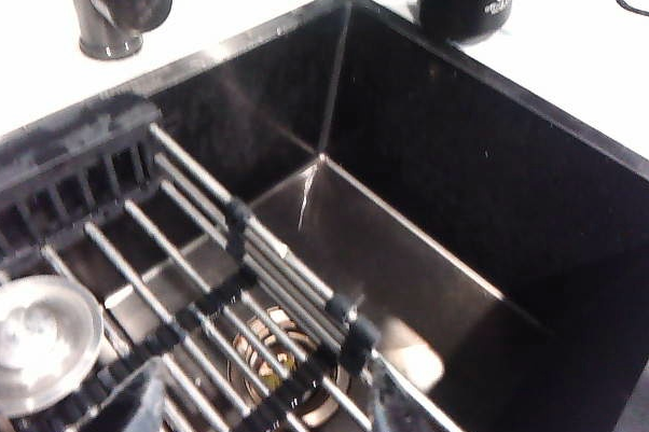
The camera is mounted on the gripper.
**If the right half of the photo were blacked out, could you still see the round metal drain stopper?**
Yes.

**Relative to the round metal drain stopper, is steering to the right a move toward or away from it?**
Away from.

